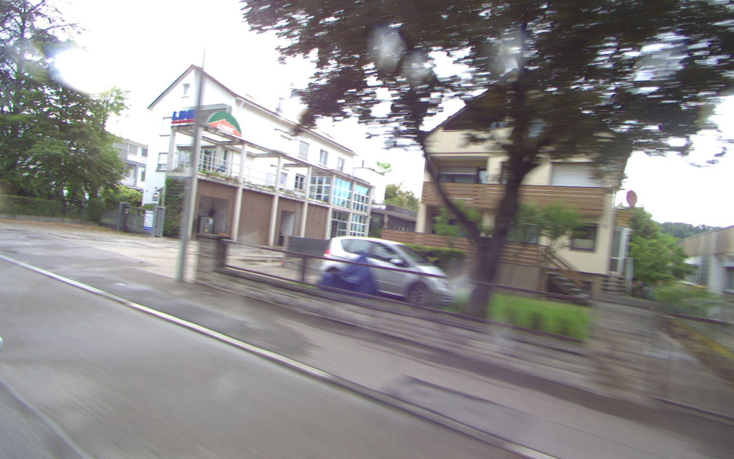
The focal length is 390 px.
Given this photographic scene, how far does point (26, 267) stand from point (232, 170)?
19879 millimetres

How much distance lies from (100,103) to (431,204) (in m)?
19.4

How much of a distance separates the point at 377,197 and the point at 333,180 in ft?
33.0

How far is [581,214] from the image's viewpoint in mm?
17308

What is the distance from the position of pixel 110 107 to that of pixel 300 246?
1980 centimetres

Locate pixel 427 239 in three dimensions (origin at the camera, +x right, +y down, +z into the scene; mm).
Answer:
(3131, 475, 20108)

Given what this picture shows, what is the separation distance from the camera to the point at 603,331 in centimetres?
460

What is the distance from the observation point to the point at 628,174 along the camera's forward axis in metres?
9.60

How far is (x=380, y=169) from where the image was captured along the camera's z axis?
43570 mm

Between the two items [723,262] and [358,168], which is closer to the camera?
[723,262]

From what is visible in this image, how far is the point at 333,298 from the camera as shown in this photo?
22.0ft

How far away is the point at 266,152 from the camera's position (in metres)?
26.7

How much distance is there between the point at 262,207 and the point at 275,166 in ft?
17.8

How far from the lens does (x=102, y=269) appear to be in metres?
9.43

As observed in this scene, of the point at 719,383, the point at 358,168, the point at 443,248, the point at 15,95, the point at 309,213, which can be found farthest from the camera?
the point at 358,168

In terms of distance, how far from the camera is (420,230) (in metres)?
21.2

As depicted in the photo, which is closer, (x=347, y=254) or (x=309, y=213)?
(x=347, y=254)

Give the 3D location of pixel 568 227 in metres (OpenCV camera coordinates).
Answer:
(7.49, -0.07, 14.46)

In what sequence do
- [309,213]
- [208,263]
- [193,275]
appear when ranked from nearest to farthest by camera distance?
[208,263], [193,275], [309,213]

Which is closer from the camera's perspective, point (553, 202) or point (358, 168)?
point (553, 202)

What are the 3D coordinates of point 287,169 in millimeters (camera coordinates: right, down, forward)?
(-6644, -4810, 32642)

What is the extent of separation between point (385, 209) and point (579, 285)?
24385 mm

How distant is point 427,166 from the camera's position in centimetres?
810
